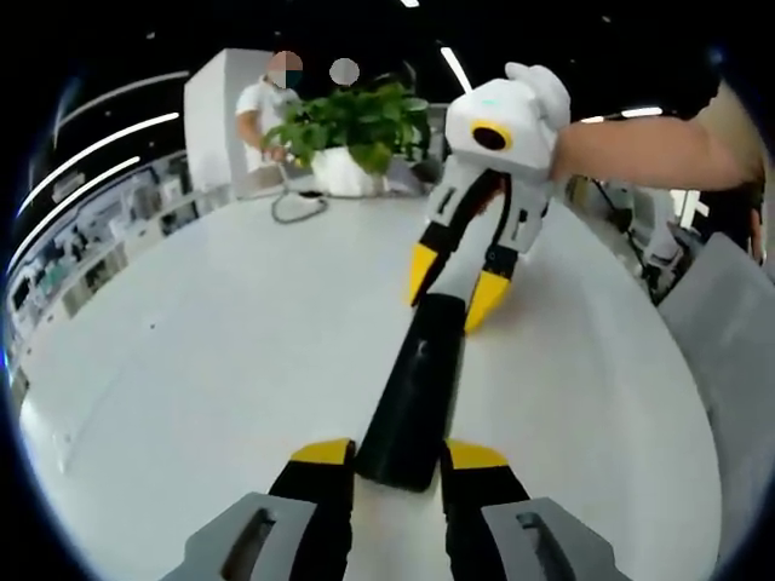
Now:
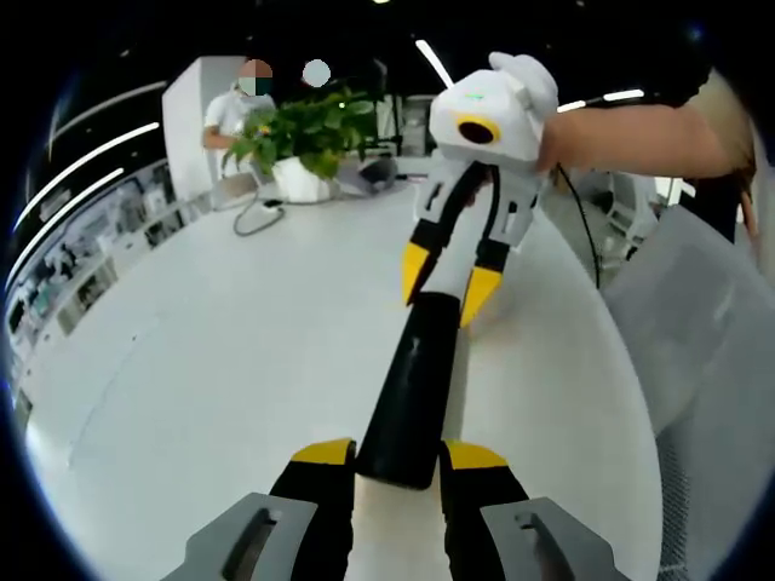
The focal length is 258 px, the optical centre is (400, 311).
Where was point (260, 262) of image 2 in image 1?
[313, 252]
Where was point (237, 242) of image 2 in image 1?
[272, 231]
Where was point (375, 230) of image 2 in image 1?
hidden
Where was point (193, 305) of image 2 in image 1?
[230, 295]
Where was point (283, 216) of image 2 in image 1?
[326, 208]
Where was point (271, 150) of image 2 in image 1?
[320, 136]
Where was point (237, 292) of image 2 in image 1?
[292, 283]
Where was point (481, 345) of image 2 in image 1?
[585, 354]
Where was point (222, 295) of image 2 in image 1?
[270, 286]
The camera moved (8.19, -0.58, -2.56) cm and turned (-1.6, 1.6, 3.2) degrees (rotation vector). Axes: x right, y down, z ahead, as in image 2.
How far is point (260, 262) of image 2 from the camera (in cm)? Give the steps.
Same point in image 1: (313, 252)
Lens distortion: too large to triangulate
Depth by eye ~ 34.0 cm
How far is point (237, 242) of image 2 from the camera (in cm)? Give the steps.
Same point in image 1: (272, 231)
Lens distortion: too large to triangulate
Depth by eye ~ 42.4 cm
